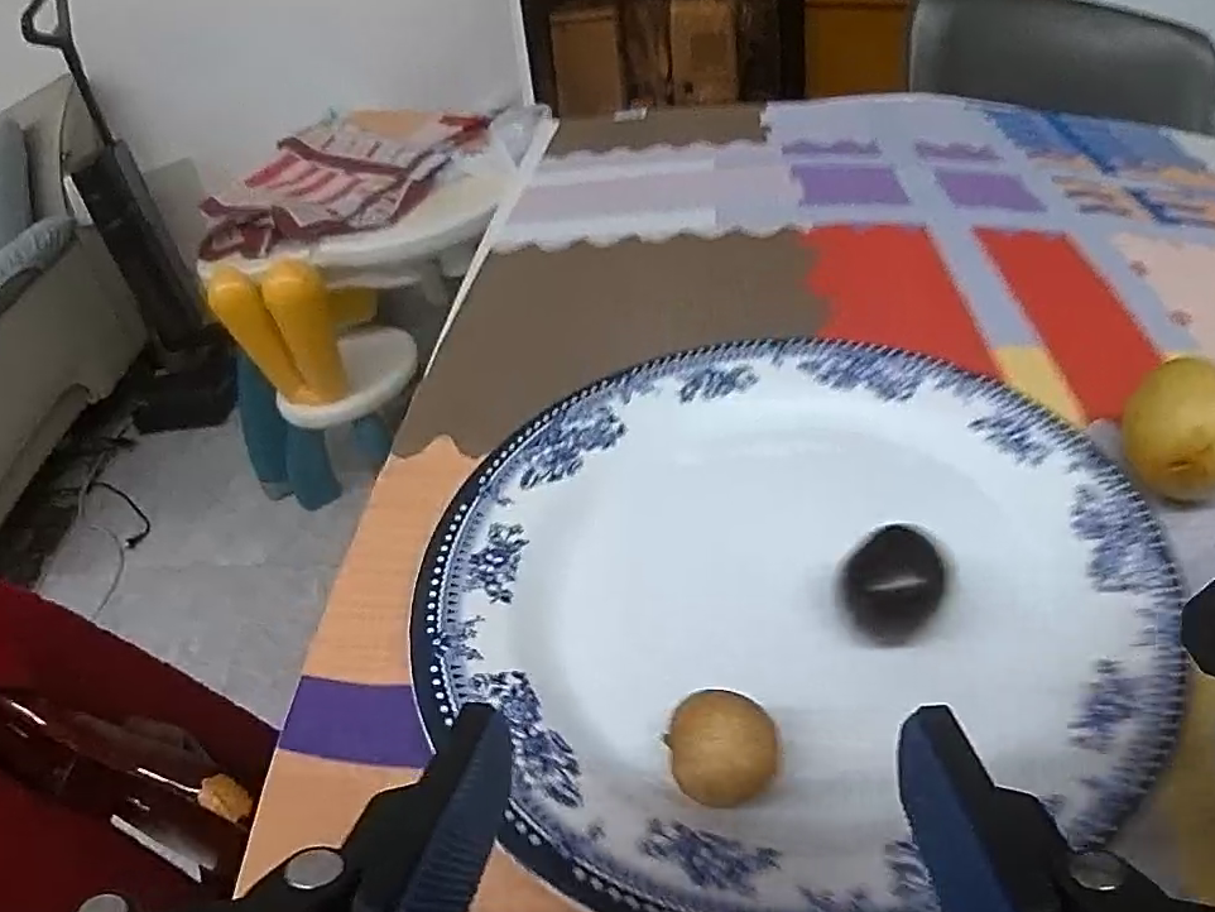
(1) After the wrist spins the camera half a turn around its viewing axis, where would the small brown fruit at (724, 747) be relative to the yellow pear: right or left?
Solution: Right
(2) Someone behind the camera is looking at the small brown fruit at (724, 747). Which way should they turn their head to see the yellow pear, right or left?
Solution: Right
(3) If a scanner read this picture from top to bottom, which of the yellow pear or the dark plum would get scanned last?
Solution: The dark plum
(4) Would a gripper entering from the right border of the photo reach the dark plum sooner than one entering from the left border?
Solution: Yes
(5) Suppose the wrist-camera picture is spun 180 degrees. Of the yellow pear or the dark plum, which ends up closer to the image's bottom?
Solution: The yellow pear
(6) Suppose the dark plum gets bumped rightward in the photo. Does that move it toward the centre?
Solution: No
